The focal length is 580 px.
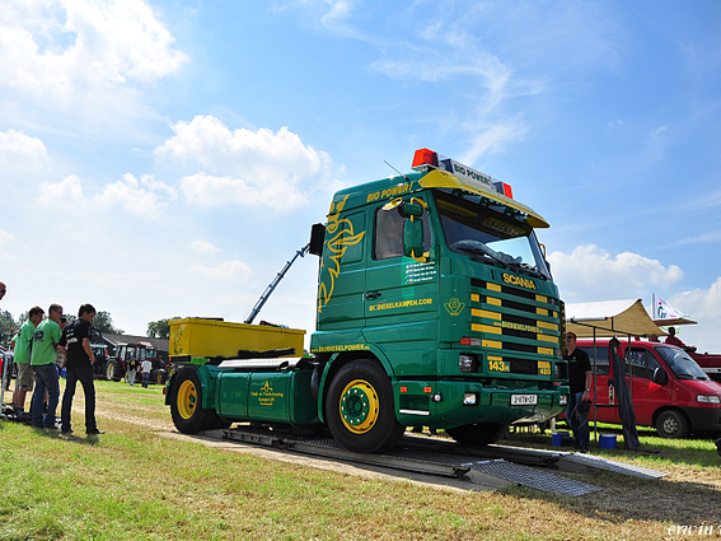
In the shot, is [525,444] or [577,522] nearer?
[577,522]

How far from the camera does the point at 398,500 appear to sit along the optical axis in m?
4.96

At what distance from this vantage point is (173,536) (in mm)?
3754

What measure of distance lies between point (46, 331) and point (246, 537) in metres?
6.52

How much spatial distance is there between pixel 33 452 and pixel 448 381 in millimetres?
4525

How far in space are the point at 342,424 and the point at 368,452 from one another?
507mm

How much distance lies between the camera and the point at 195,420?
1009 centimetres

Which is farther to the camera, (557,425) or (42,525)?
(557,425)

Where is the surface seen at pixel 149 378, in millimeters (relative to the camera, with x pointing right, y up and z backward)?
(-11546, -5912, -31718)

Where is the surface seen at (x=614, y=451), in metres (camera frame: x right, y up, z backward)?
(4.02, -2.86, -9.11)

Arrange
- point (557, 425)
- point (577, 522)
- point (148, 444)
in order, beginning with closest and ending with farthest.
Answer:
1. point (577, 522)
2. point (148, 444)
3. point (557, 425)

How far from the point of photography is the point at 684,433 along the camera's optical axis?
11.3 m

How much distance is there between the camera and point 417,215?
673 cm

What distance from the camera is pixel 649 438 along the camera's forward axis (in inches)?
455

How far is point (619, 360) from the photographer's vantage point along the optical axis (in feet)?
30.5

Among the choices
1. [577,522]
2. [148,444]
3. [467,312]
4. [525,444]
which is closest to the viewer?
[577,522]

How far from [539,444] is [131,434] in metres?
6.65

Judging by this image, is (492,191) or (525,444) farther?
(525,444)

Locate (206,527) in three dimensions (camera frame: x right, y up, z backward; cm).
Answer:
(-105, -175, -394)

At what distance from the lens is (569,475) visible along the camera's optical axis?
6.64 meters

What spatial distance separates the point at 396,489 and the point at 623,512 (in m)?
2.00

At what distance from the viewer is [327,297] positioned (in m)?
7.95

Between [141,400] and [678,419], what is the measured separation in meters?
14.5
